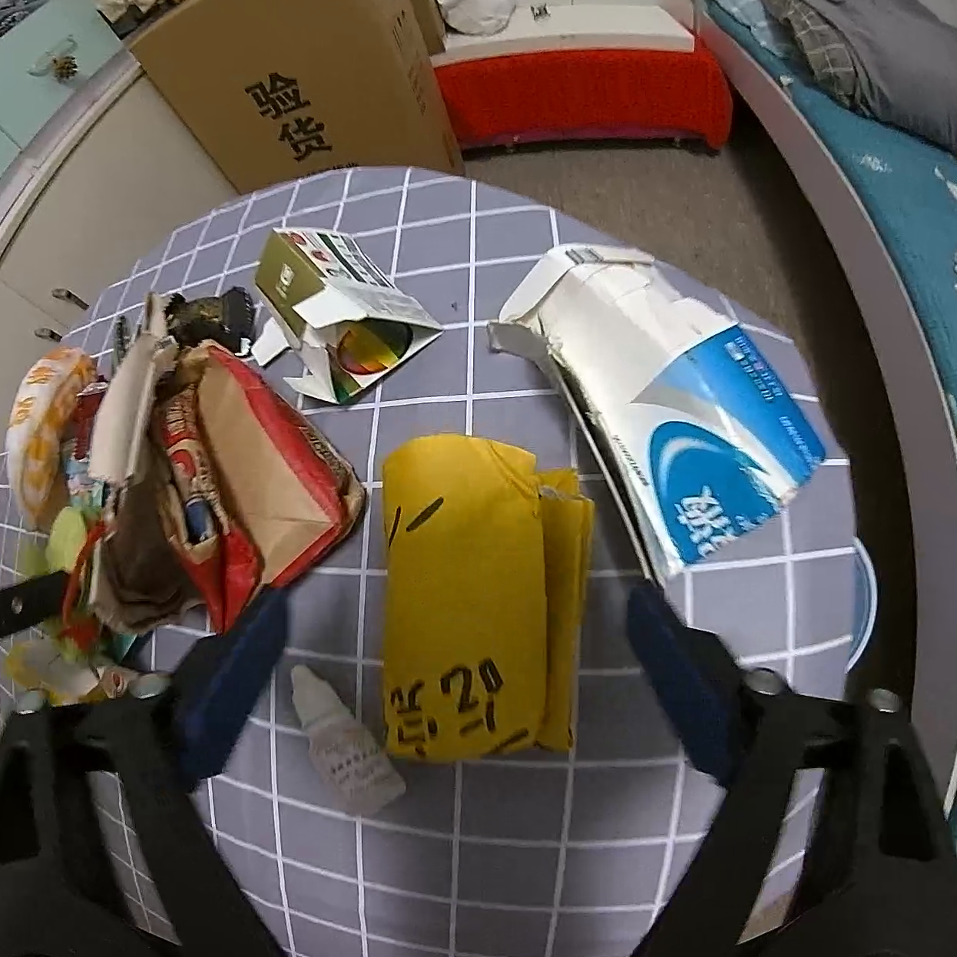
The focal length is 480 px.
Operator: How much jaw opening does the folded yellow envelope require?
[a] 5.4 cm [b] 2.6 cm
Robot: [a]
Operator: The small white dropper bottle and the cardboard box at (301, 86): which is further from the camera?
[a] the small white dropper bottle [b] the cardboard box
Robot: [b]
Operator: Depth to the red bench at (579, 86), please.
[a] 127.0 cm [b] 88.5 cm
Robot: [b]
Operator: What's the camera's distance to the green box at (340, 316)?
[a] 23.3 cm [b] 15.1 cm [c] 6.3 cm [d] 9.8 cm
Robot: [b]
